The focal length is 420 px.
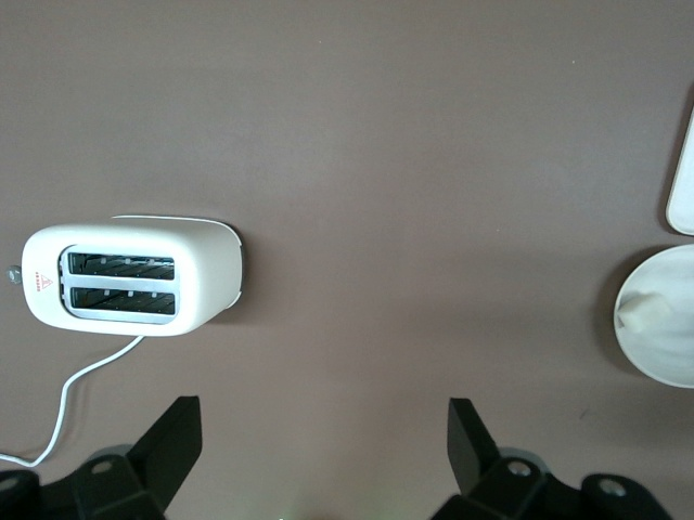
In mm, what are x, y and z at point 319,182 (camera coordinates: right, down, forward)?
(-45, -119, 610)

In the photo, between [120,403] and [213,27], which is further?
[120,403]

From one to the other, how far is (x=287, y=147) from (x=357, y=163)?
0.103 m

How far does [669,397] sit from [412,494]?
16.63 inches

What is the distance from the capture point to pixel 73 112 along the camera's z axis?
0.616 m

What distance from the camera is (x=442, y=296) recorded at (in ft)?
2.054

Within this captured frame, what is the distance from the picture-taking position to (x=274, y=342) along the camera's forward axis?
0.654m

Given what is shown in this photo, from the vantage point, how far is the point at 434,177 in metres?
0.599

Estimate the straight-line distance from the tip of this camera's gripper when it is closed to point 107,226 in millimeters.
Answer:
455

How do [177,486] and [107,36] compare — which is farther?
[107,36]

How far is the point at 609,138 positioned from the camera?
576 millimetres

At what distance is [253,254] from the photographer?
634 mm

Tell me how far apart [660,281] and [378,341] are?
413 millimetres

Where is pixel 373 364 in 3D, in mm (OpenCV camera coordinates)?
(36, 154, 650)

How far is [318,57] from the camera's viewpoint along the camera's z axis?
58.3cm

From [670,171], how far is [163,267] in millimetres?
701

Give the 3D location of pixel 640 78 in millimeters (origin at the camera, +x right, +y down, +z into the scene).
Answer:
(391, -252, 562)

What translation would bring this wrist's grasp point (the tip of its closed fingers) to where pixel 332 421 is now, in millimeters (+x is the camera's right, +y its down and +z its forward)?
(-18, 189, 505)

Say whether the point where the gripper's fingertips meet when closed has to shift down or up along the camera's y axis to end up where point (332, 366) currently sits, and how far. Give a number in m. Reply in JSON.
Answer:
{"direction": "down", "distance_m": 0.097}

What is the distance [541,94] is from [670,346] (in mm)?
410

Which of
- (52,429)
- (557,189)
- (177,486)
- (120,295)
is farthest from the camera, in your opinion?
(52,429)

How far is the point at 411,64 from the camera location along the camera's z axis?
22.72 inches

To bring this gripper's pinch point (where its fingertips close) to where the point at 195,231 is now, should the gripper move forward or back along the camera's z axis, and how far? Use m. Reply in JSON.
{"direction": "forward", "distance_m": 0.376}

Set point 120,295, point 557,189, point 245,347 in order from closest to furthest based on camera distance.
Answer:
point 120,295, point 557,189, point 245,347

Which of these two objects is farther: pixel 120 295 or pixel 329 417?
pixel 329 417

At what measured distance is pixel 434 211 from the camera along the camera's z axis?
0.607m

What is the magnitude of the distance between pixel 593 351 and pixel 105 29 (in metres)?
0.853
